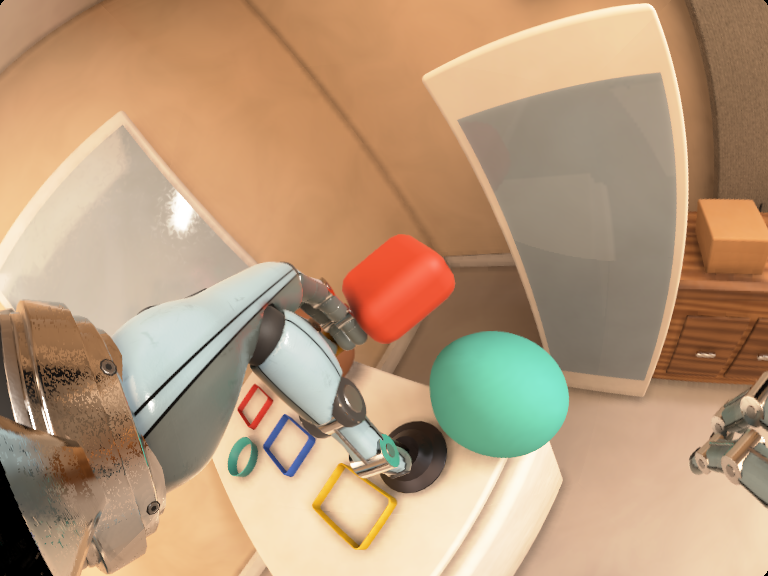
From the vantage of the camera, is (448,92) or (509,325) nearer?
(448,92)

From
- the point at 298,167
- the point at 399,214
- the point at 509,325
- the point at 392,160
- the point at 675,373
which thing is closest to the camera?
the point at 675,373

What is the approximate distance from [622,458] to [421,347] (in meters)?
1.215

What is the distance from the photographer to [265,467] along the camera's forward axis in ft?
1.850

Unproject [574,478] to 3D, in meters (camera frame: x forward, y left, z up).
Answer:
(0.719, -0.691, -0.691)

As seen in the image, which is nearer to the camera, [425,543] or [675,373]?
[425,543]

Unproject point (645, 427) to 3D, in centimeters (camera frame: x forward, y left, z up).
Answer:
(65.4, -96.3, -51.3)

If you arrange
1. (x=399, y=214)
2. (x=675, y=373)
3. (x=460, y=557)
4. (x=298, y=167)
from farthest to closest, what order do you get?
(x=399, y=214) → (x=298, y=167) → (x=675, y=373) → (x=460, y=557)

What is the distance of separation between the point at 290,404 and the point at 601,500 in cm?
115.8

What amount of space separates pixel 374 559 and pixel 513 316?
52.50 inches

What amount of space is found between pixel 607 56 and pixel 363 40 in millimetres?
1165

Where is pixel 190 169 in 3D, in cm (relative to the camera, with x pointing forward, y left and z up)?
(91.4, 78.5, 48.1)

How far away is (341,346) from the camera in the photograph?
0.239 metres

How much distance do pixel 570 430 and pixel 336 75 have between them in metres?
1.937

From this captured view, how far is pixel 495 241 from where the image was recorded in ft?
5.219

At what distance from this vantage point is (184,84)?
2.686ft

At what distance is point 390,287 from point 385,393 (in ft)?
1.258

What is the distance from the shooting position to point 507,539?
1.085 feet

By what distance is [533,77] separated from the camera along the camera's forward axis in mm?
311

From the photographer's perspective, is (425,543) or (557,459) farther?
(557,459)

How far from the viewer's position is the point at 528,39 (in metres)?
0.265

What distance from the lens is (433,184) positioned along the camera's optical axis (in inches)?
59.25

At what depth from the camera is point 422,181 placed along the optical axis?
1528 mm
